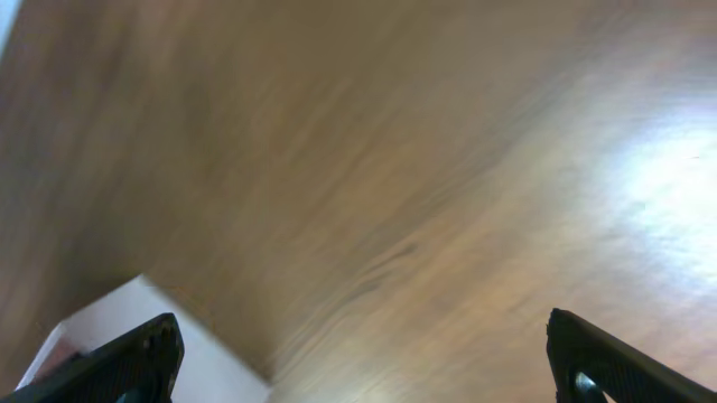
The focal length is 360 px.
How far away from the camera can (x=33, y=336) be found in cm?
44.7

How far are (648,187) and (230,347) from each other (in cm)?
41.4

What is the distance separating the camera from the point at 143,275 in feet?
1.276

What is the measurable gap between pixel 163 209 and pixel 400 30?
281mm

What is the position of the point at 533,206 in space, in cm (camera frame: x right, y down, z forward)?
(14.5, 0.5, 29.5)

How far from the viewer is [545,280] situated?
30.9 centimetres

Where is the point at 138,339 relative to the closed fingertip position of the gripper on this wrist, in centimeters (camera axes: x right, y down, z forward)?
(-4.7, -0.4, -1.7)

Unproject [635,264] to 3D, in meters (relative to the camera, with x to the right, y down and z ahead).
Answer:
(0.227, 0.052, 0.292)

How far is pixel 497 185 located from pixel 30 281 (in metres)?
0.527

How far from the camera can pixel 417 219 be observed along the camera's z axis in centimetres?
31.6

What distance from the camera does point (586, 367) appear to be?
7.8 cm

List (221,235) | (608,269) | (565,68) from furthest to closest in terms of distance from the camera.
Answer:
(221,235), (608,269), (565,68)

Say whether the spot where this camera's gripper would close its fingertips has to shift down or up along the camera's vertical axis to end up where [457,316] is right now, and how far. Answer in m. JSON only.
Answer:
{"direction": "down", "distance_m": 0.071}

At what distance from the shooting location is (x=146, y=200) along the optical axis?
1.197ft

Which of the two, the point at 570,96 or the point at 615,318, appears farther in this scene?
the point at 615,318

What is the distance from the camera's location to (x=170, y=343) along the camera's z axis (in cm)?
9.1

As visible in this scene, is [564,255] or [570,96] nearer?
[570,96]

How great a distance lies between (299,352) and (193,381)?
10.3 centimetres

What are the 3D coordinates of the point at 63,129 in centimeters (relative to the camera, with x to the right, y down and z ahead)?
(-29.4, -7.2, 36.3)

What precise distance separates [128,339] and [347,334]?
0.303 m

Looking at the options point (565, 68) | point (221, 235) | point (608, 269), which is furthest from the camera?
point (221, 235)

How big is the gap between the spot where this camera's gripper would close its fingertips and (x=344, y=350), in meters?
0.294

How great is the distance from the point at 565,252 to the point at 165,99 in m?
0.377

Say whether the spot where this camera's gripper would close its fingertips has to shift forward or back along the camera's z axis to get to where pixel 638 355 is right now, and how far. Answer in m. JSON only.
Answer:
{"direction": "back", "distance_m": 0.025}

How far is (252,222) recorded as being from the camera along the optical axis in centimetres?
34.7

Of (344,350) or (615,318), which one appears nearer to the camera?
(615,318)

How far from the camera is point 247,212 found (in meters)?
0.346
